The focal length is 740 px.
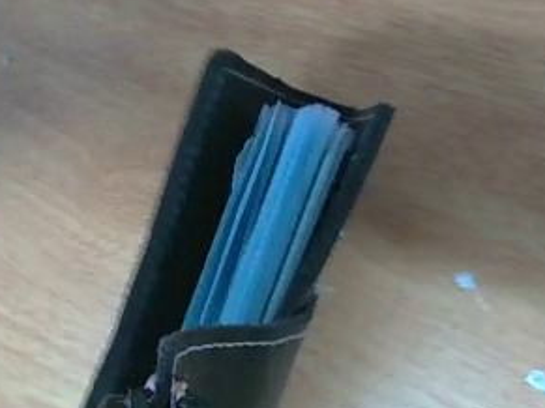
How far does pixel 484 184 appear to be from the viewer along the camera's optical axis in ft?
0.647

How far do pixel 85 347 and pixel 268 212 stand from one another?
12.0 centimetres

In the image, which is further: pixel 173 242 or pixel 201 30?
pixel 201 30

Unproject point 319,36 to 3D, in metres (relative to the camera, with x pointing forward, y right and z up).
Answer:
(0.212, 0.013, 0.047)

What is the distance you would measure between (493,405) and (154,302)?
0.097 metres

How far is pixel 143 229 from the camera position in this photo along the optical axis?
229 mm

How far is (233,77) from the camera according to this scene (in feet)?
0.467

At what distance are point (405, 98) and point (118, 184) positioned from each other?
91 millimetres

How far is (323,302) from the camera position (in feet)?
0.687

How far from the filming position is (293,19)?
21.4cm

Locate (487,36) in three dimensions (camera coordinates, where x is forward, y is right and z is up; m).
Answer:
(0.197, 0.054, 0.043)

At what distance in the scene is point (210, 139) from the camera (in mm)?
142

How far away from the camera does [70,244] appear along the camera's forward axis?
23.7 cm

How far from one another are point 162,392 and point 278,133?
0.066m

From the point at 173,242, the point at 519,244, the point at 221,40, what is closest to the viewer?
the point at 173,242

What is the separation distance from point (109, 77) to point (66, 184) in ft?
0.125

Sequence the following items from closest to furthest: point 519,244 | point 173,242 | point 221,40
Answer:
point 173,242 → point 519,244 → point 221,40

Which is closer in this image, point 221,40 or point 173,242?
point 173,242

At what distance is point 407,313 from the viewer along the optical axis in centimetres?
20.2

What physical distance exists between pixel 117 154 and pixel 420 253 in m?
0.097

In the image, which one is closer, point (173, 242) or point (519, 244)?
point (173, 242)

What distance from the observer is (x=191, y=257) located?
0.147m

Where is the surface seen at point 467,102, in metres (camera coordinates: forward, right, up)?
(0.199, 0.049, 0.026)
